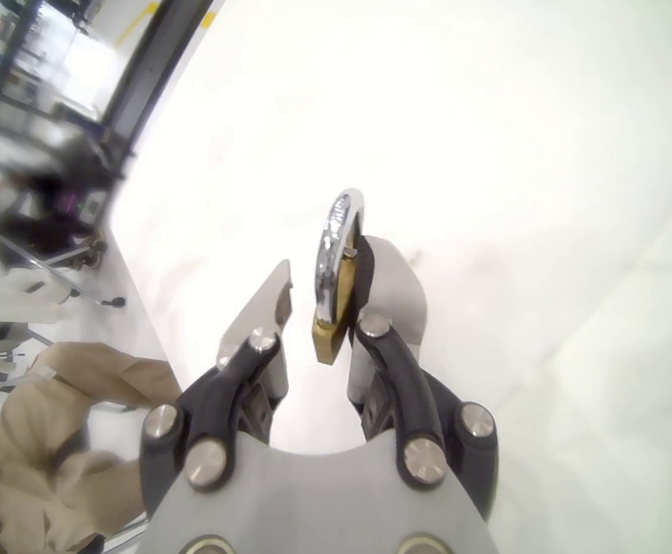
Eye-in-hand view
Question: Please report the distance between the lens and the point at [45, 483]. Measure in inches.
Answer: 23.0 inches

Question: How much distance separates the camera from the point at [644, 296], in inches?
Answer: 4.7 inches

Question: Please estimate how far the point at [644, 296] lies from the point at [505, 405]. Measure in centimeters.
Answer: 7.6 centimeters

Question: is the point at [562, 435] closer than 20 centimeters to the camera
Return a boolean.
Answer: true

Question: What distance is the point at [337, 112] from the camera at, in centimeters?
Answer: 21.2 centimeters

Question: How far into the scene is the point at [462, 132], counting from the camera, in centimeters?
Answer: 16.4 centimeters

